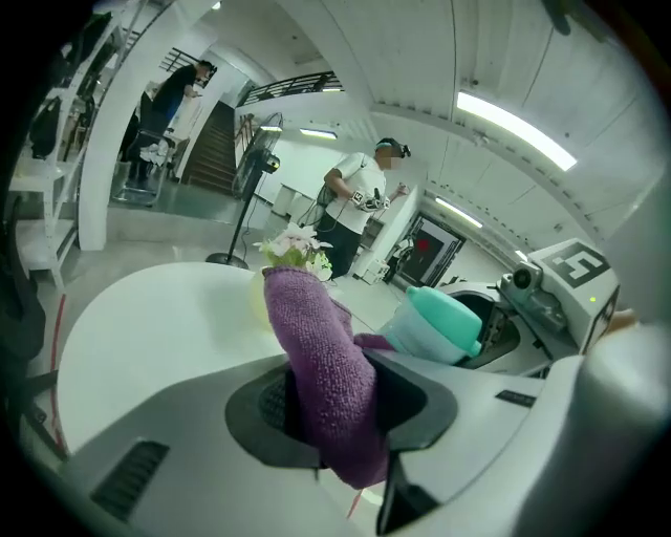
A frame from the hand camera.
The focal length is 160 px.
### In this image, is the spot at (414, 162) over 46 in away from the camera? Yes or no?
yes

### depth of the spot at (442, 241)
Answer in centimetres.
463.9 cm from the camera.

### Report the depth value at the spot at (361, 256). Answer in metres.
About 3.230 m.

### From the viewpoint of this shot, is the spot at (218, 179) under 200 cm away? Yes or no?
no

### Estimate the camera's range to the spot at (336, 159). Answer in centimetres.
It's roughly 352.2 cm from the lens.

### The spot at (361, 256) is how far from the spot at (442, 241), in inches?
Close to 132.2 in.

